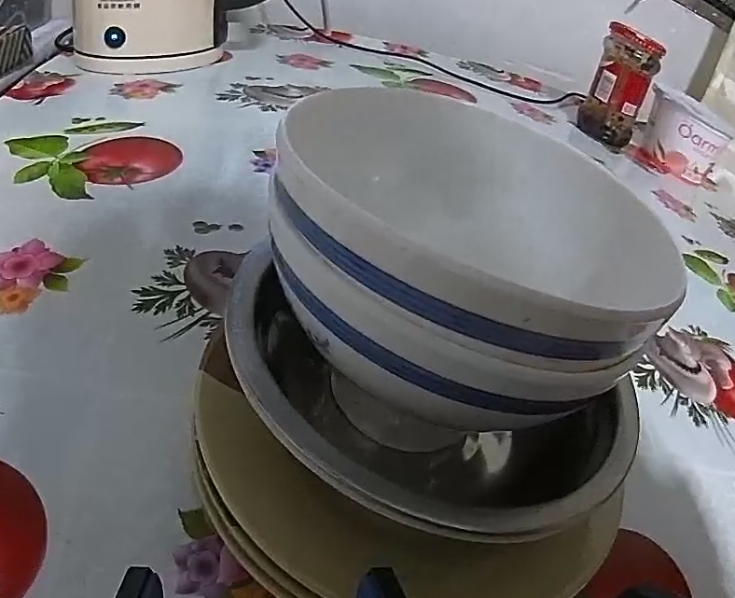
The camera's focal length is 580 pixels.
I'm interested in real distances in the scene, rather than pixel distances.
### Between the spot at 496,583 and the spot at 383,579, how far is it? No need to be exact. Use a full sentence.
Between the spot at 383,579 and the spot at 496,583, the distance is 0.05 metres.

### Any idea how far the spot at 228,45 is from the spot at 78,362? No need to be exact. Use a full sentence.
The Euclidean distance from the spot at 228,45 to the spot at 78,362 measures 0.48 metres.

### camera to the spot at 140,100 distance pls
No need to be exact. Use a full sentence.
The estimated depth of the spot at 140,100 from the camera is 0.41 metres.

